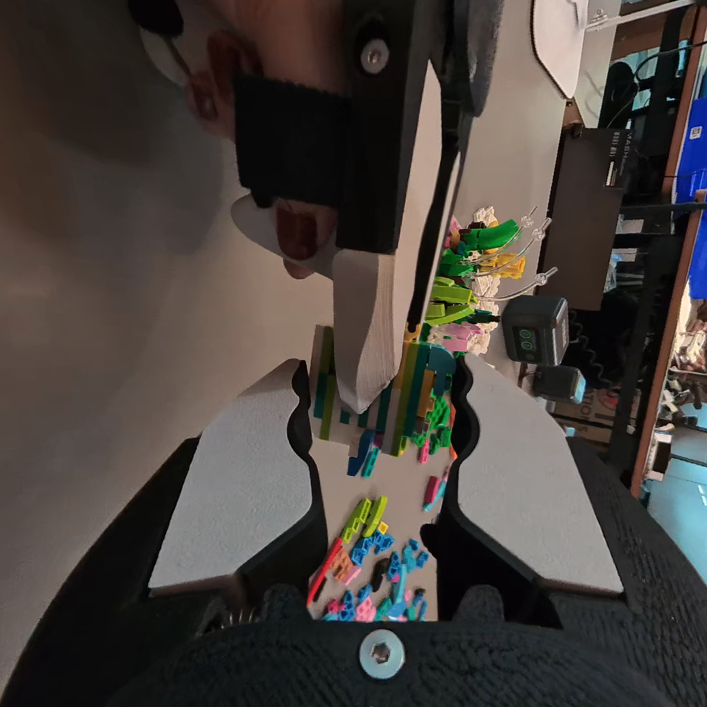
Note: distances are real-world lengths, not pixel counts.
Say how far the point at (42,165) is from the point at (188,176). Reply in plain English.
It's about 45 mm.
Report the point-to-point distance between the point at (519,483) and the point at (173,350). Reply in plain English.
143 mm
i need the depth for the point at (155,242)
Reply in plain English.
Estimated at 157 mm.
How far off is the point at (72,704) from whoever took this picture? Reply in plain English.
The point at (72,704) sits about 48 mm away.
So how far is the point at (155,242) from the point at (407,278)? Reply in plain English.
104 mm or so.
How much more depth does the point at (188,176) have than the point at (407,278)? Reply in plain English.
It's 56 mm deeper.
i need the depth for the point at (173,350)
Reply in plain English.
About 166 mm from the camera.
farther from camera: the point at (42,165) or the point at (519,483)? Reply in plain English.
The point at (42,165), it's more distant.
